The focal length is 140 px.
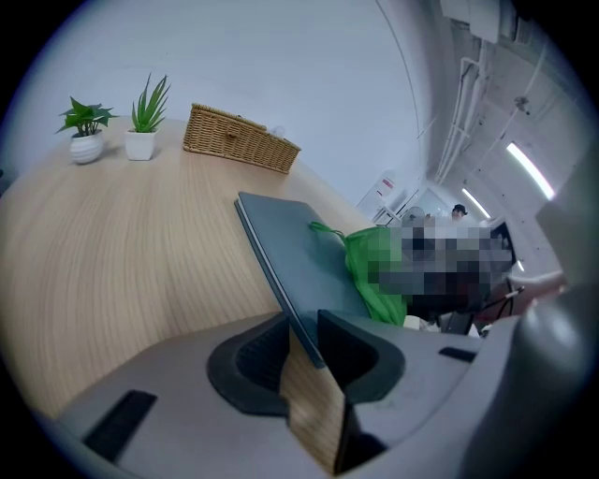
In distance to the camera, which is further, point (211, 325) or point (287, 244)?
point (287, 244)

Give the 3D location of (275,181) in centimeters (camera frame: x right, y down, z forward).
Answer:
(-6.1, -14.4, 32.8)

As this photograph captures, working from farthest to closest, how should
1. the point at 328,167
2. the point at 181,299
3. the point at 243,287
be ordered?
the point at 328,167, the point at 243,287, the point at 181,299

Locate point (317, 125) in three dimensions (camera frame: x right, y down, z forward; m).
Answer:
(0.121, -0.807, 0.832)

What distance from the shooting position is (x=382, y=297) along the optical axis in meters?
0.157

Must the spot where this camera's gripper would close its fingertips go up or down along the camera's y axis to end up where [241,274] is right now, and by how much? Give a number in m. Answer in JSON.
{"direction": "up", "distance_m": 0.022}

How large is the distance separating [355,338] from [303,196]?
324 millimetres

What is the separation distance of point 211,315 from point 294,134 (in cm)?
104.4

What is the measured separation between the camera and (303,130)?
0.812 metres

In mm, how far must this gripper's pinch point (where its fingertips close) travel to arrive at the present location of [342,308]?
56

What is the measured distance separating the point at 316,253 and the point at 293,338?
0.106m

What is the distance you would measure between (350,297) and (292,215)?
0.472ft

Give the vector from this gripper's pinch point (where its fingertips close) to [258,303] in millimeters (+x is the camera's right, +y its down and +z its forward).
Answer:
(-43, 0, -1)

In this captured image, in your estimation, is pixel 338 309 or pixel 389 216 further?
pixel 389 216

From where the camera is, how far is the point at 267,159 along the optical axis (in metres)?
0.351

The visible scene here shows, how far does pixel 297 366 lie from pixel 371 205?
7.738 feet

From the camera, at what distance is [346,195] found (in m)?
1.715

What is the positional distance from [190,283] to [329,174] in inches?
55.49

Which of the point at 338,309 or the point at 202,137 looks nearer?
the point at 338,309

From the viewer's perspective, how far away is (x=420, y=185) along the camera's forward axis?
3.256 meters

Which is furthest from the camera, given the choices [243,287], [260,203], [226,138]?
[226,138]

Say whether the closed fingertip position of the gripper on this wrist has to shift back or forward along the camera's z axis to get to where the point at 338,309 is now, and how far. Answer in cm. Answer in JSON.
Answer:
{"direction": "forward", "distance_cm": 3.1}

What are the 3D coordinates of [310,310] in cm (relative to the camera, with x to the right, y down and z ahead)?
(0.9, 6.3, 11.8)

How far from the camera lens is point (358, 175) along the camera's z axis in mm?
1536

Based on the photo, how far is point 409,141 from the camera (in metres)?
1.519

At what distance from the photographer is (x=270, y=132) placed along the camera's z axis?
30.6 centimetres

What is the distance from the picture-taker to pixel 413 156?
6.151 feet
